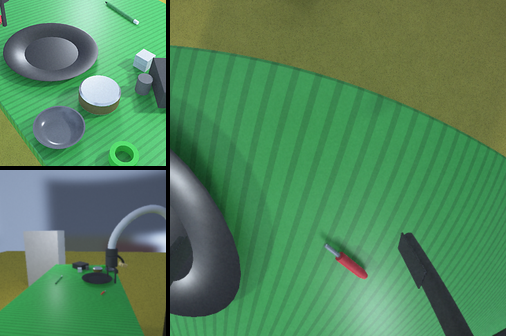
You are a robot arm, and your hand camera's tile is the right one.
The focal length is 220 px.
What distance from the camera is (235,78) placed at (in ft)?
0.40

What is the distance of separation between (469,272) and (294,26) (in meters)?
0.80

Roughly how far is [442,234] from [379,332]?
0.17 m

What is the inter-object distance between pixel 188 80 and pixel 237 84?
0.04 metres

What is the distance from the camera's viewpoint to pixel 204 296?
0.16m

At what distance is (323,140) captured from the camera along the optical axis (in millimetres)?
144

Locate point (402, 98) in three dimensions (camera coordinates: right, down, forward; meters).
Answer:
(0.247, -0.257, 0.774)

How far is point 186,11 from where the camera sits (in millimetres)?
534

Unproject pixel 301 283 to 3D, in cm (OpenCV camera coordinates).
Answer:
(-3.0, 10.8, 18.3)

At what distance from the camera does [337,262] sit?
17.9cm

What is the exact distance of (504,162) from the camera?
0.578 feet

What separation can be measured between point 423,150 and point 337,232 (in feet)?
0.30

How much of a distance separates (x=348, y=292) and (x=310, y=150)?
147 millimetres

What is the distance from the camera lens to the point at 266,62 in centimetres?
12.2

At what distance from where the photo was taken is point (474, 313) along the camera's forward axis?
0.27m

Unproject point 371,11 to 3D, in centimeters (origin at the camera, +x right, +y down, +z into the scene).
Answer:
(14.3, -55.8, 65.6)

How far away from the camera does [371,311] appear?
21.3 centimetres
